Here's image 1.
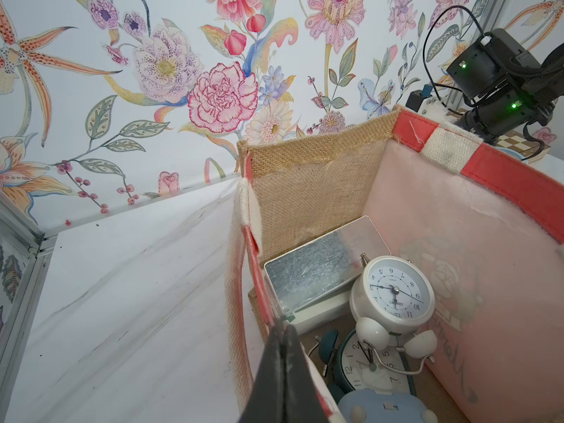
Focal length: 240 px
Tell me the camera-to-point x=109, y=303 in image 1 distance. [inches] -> 14.3 in.
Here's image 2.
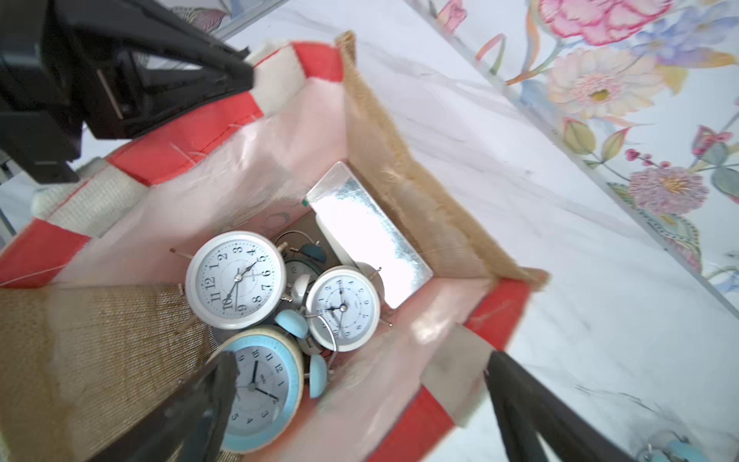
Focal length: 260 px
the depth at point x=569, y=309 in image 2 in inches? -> 15.2 in.
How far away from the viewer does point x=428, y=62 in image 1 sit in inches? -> 26.4 in.
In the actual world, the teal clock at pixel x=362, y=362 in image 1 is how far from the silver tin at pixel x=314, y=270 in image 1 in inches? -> 3.8 in.
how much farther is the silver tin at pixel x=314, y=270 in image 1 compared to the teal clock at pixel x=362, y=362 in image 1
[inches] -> 1.8 in.
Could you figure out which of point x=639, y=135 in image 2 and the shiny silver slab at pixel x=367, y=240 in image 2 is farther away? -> Point x=639, y=135 in image 2.
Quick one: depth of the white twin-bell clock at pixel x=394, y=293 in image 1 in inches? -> 9.2 in.
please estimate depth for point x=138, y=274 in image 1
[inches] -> 15.6 in.
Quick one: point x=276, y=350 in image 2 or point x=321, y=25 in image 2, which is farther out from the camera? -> Point x=321, y=25 in image 2.
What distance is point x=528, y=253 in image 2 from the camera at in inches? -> 15.8 in.
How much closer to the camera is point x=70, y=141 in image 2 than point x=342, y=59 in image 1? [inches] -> 17.6 in.
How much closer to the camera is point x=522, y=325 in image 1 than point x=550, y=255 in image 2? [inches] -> 8.8 in.
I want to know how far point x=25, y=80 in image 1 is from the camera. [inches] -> 14.2 in.
